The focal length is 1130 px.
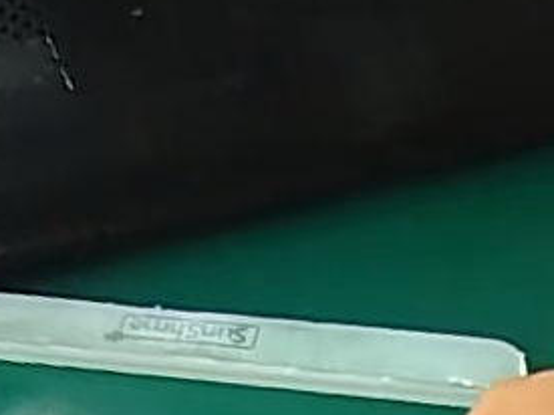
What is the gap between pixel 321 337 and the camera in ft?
0.97

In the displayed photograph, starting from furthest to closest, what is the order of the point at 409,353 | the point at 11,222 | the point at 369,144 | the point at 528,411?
the point at 369,144 > the point at 11,222 > the point at 409,353 > the point at 528,411

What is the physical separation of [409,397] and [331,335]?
2.7cm

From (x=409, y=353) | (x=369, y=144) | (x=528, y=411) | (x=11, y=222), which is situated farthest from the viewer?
(x=369, y=144)

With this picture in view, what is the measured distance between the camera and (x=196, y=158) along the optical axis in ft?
1.09

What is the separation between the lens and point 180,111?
0.33 m

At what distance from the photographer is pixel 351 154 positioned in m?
0.35

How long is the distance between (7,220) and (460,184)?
14.6cm

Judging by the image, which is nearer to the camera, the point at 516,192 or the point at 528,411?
the point at 528,411

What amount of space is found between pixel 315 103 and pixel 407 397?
10.3cm

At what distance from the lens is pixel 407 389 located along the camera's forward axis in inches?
11.18

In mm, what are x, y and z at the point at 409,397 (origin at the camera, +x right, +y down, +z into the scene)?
(34, 48, 285)

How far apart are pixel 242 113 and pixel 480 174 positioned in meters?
0.09

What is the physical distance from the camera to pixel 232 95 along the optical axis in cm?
33.4

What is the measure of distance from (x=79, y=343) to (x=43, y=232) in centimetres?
4.1

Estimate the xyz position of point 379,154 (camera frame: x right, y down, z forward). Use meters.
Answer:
(0.033, -0.017, 0.359)

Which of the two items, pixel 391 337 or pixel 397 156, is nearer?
pixel 391 337

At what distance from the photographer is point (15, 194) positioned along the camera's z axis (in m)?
0.32

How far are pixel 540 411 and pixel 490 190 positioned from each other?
23.9 cm

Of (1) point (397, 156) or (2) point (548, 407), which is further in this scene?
(1) point (397, 156)

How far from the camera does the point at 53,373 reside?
0.989 feet

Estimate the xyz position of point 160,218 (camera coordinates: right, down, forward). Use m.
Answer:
(-0.035, 0.003, 0.337)

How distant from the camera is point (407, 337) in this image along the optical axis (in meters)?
0.29
